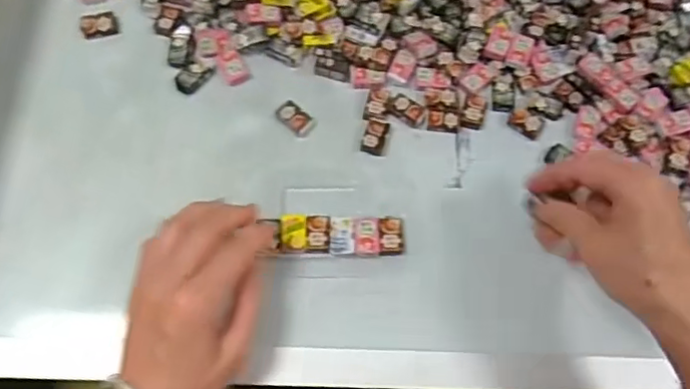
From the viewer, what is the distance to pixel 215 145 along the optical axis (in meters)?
0.444

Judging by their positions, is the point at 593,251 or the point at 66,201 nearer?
the point at 593,251

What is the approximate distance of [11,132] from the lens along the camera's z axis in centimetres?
43.7

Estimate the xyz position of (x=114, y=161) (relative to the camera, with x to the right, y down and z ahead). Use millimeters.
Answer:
(-166, -24, 432)

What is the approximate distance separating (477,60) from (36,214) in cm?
34.2

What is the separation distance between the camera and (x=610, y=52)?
1.528 feet

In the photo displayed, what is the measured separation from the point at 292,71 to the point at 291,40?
0.079 feet

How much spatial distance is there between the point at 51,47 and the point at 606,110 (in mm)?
431

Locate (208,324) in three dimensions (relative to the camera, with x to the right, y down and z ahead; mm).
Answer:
(-75, 71, 326)

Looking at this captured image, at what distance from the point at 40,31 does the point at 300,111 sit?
0.216 meters

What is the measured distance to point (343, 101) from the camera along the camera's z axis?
0.457 m

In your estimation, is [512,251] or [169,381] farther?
[512,251]

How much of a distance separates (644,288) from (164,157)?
0.324m

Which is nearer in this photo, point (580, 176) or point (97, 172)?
point (580, 176)

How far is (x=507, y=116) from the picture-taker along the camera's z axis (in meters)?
0.457

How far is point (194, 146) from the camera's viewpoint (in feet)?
1.451

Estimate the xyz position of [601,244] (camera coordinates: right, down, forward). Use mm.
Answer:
(145, 28, 338)

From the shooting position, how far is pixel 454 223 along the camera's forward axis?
1.420 ft

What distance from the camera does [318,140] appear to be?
0.447 metres

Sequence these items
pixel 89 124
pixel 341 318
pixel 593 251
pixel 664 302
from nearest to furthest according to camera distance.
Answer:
pixel 664 302
pixel 593 251
pixel 341 318
pixel 89 124

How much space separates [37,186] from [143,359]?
170mm

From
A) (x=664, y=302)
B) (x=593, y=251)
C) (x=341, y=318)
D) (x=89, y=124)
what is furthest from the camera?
(x=89, y=124)

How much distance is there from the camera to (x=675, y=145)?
1.444ft
